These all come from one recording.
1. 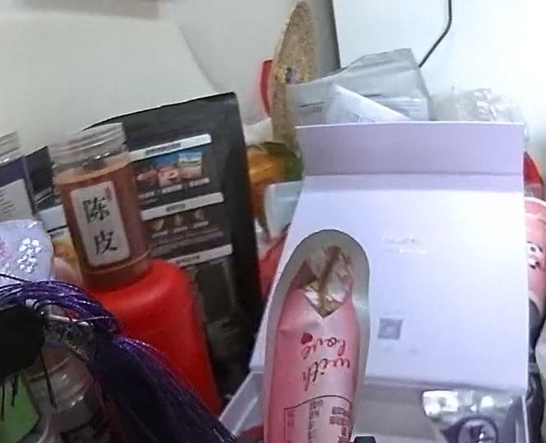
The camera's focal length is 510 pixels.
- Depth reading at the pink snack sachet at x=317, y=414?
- 11.3 cm.
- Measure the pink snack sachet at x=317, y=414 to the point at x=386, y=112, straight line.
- 52.2 cm.
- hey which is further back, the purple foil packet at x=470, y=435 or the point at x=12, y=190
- The point at x=12, y=190.
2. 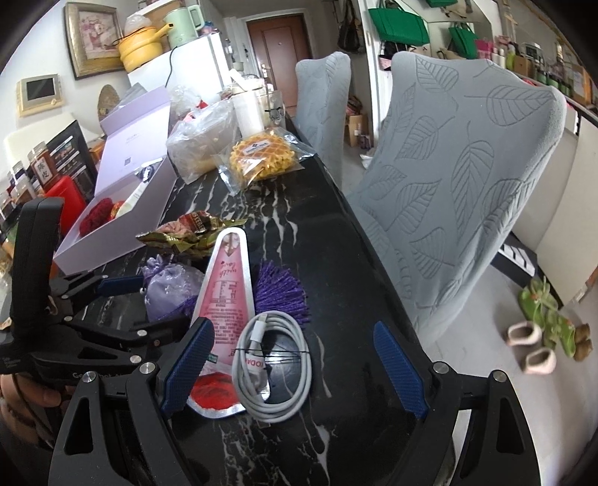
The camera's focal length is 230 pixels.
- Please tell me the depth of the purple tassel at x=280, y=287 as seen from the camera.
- 18.8 cm.
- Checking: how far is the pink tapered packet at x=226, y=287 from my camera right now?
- 17.5 cm.
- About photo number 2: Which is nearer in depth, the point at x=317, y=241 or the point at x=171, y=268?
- The point at x=171, y=268.
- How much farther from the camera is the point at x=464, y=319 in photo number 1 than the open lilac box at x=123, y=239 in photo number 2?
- 11.2 cm.
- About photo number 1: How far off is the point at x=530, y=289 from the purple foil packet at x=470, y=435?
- 22.8 cm.
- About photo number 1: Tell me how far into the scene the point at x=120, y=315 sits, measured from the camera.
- 34.9 cm.
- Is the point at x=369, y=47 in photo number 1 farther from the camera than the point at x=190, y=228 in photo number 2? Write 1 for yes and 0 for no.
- 1
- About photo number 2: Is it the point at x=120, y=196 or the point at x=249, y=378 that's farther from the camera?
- The point at x=120, y=196.
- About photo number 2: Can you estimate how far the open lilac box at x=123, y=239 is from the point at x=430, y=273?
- 49.2 cm.
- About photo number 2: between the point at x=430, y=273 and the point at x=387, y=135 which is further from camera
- The point at x=387, y=135.
